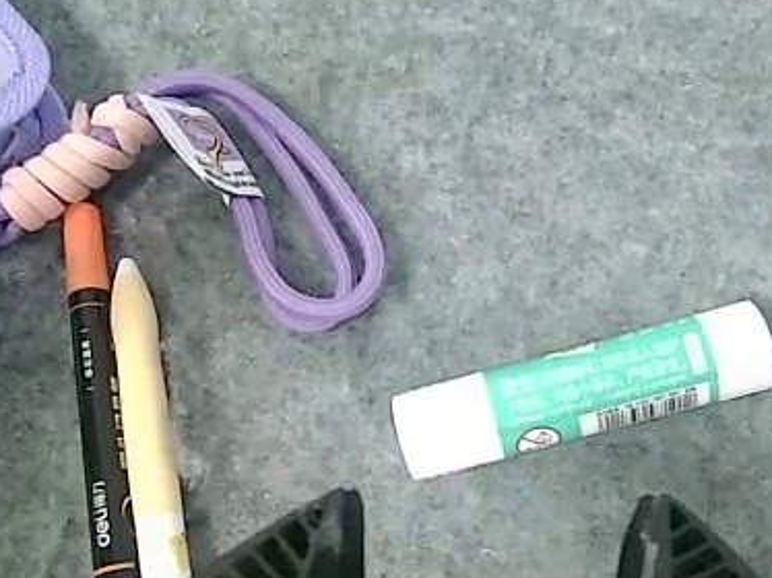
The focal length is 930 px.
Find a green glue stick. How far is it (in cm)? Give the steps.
Pixel: (589, 391)
Endpoints: (574, 347), (596, 431)
Span in pixels = √((596 - 574)² + (431 - 347)²) = 87 px
Actual span ≈ 1.9 cm
Depth = focal length · actual span / span in pixels = 930 · 1.9 / 87 = 20.3 cm
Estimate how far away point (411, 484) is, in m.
0.217
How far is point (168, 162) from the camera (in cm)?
25.6
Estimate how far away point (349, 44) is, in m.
0.263
